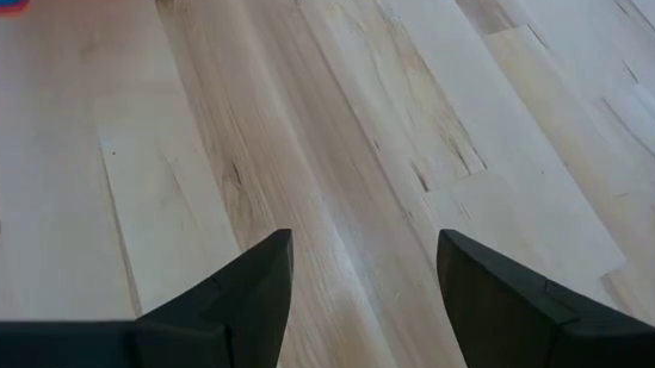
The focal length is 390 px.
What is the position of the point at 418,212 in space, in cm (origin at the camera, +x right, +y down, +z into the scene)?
(3.9, 1.2, 16.8)

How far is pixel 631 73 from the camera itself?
206 mm

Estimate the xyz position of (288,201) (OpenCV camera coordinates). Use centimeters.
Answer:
(-1.7, 0.8, 16.5)

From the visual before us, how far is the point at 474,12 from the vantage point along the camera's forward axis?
0.701 ft

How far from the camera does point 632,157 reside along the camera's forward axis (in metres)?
0.19

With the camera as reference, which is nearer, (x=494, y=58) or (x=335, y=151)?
(x=335, y=151)

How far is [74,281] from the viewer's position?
146 millimetres

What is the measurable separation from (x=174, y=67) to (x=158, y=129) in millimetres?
34

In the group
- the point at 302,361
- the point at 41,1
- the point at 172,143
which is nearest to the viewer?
the point at 302,361

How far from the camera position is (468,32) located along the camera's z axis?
0.21 meters

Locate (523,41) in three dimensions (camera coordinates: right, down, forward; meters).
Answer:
(0.107, -0.078, 0.209)

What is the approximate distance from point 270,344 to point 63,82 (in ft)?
0.54

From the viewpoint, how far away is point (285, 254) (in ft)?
0.31

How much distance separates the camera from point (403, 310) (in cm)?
15.2

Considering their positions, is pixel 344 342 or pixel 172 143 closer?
pixel 344 342

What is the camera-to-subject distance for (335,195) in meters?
0.17

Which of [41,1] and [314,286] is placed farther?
[41,1]

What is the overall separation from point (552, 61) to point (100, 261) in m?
0.24

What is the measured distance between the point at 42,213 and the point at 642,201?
26.1 cm

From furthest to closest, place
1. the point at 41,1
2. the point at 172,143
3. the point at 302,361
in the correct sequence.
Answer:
the point at 41,1 > the point at 172,143 > the point at 302,361

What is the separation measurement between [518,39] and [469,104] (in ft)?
0.18

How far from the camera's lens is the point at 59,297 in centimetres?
14.4

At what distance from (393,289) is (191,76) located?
133 millimetres
